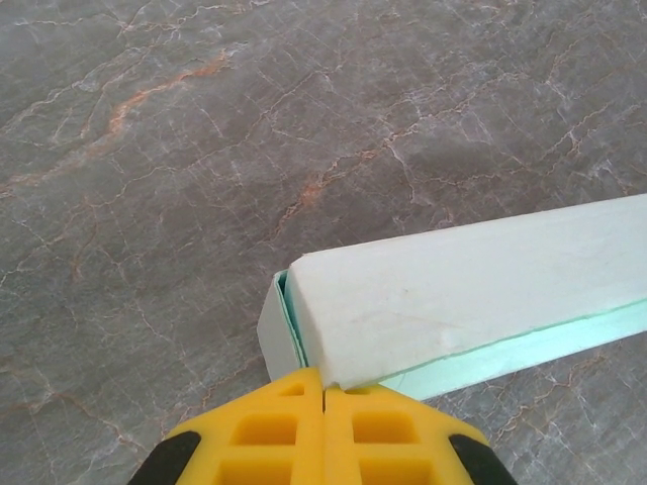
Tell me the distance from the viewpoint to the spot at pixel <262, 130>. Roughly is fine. The range from the camera to the spot at pixel <262, 130> is 23 cm.
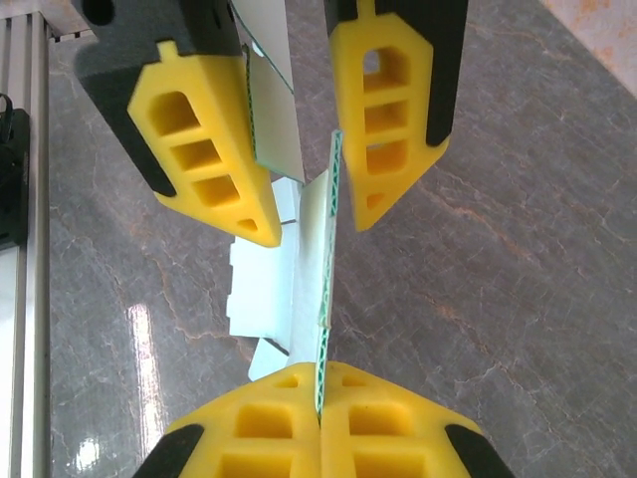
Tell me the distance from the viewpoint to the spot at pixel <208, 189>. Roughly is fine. The range from the camera to the spot at pixel <208, 189> is 11 cm.
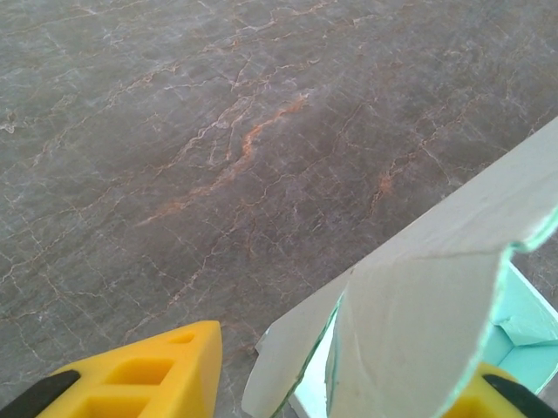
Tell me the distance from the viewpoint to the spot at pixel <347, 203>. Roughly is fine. The range from the camera to the spot at pixel <347, 203> is 26 cm.
